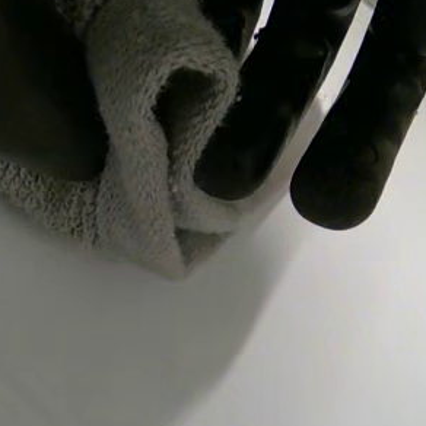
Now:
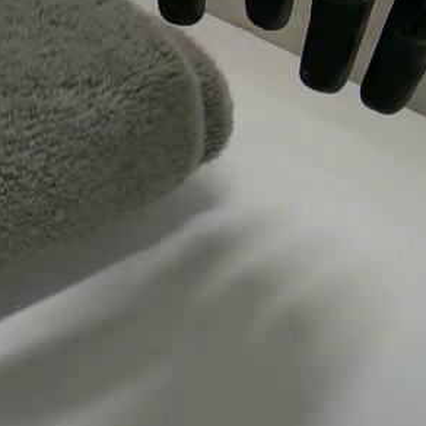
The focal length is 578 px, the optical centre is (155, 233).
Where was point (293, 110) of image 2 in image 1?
out of view
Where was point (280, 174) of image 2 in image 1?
out of view
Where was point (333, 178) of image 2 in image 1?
out of view
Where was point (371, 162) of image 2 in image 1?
out of view
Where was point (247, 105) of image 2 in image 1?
out of view
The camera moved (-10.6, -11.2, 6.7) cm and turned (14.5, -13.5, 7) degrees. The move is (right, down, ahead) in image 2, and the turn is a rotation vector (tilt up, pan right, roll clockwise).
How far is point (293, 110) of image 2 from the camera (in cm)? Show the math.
In image 1: out of view, so can't triangulate
Depth ≈ 47.7 cm
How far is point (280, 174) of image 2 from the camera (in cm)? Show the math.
In image 1: out of view, so can't triangulate
Depth ≈ 38.0 cm
